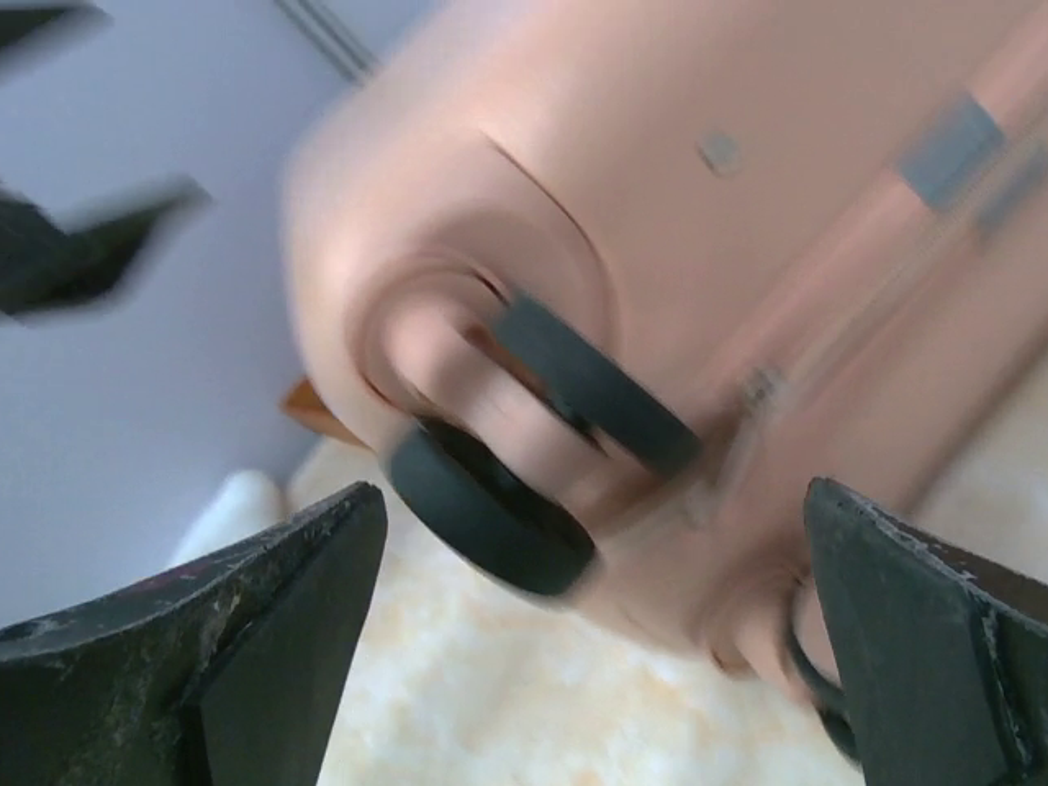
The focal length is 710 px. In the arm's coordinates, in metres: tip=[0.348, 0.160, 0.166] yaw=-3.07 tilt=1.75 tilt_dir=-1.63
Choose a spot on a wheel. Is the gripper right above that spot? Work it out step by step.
Wheel: pixel (505, 528)
Where the gripper would land: (888, 774)
Offset right in the picture ≈ -0.019 m
Offset up in the picture ≈ -0.004 m
Picture right, in the arm's axes = (cos(yaw), sin(yaw)) = (cos(-3.07), sin(-3.07)) = (-0.997, -0.072)
Picture up, in the arm's axes = (-sin(yaw), cos(yaw)) = (0.072, -0.997)
Move = offset right · picture right + offset up · picture up = -0.019 · (-0.997, -0.072) + (-0.004) · (0.072, -0.997) = (0.019, 0.005) m
New position = tip + move = (0.348, 0.160) + (0.019, 0.005) = (0.367, 0.165) m
Length of the move = √(0.019² + 0.005²) = 0.01965 m
Lined up (within 0.02 m)? 0.01965 < 0.02, so yes
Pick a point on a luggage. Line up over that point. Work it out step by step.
Luggage: pixel (698, 257)
Where the gripper would land: (888, 774)
Offset right in the picture ≈ 0.031 m, after correcting for the viewing angle (in raw pixels, the point is left of the landing spot)
Offset up in the picture ≈ 0.083 m
Picture right, in the arm's axes = (cos(yaw), sin(yaw)) = (cos(-3.07), sin(-3.07)) = (-0.997, -0.072)
Picture up, in the arm's axes = (-sin(yaw), cos(yaw)) = (0.072, -0.997)
Move = offset right · picture right + offset up · picture up = 0.031 · (-0.997, -0.072) + 0.083 · (0.072, -0.997) = (-0.025, -0.085) m
New position = tip + move = (0.348, 0.160) + (-0.025, -0.085) = (0.323, 0.075) m
Length of the move = √((-0.025)² + (-0.085)²) = 0.089 m
Lined up already (within 0.02 m)? 0.089 ≥ 0.02, so no
